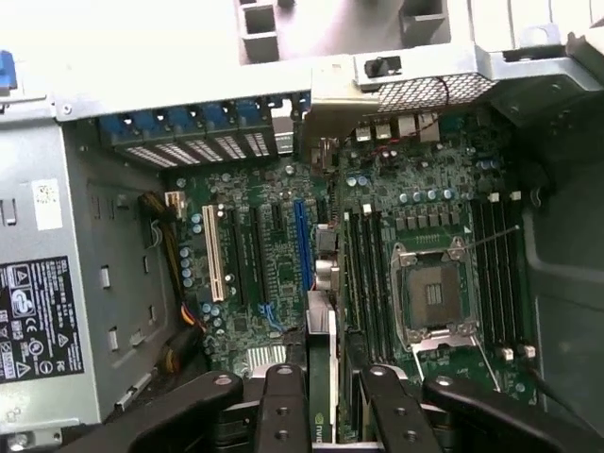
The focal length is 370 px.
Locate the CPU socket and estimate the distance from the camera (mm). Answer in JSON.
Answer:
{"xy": [434, 293], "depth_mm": 345}

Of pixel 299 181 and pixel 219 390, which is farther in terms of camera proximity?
pixel 299 181

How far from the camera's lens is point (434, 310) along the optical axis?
344 mm

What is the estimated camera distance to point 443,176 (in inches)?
13.56

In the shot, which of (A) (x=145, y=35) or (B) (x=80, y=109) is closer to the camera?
(B) (x=80, y=109)

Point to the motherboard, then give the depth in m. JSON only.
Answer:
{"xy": [274, 283], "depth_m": 0.343}

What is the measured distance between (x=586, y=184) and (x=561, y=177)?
0.028m

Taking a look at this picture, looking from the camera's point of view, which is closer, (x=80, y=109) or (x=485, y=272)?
(x=80, y=109)

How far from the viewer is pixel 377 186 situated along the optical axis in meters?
0.344

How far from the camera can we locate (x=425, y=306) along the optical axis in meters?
0.344

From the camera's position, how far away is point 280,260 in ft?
1.126

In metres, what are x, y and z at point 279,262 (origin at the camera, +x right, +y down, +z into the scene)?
(-0.020, 0.029, 0.343)

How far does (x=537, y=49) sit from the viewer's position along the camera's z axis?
21.1 centimetres

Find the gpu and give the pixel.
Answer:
(324, 377)

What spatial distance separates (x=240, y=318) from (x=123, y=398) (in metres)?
0.130

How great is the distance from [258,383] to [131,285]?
0.618 ft

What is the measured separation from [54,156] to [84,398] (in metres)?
0.132

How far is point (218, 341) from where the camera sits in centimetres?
34.3

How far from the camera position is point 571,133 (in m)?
0.273

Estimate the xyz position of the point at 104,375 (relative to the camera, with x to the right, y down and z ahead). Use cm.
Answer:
(-11.2, 8.2, 21.0)
